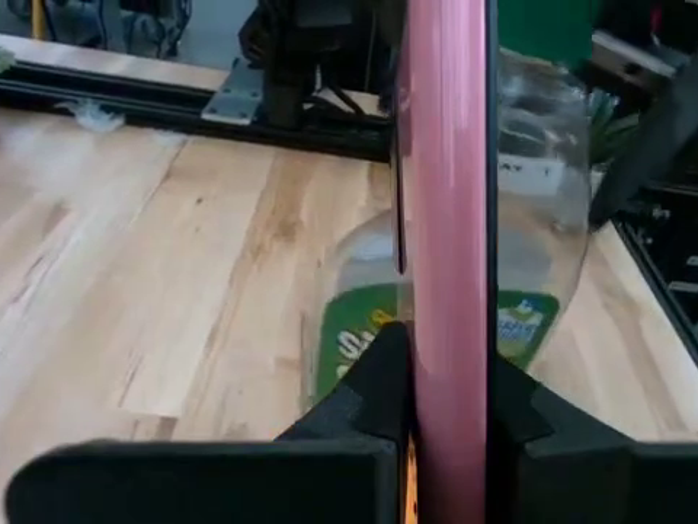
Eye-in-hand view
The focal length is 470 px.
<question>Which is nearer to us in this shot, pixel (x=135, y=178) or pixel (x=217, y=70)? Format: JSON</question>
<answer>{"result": "pixel (x=135, y=178)"}</answer>
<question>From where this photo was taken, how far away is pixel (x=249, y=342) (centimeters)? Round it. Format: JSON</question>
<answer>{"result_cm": 32}</answer>
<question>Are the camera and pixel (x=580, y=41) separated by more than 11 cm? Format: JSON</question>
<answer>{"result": true}</answer>
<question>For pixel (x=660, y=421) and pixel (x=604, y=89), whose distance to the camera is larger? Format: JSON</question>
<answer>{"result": "pixel (x=660, y=421)"}</answer>
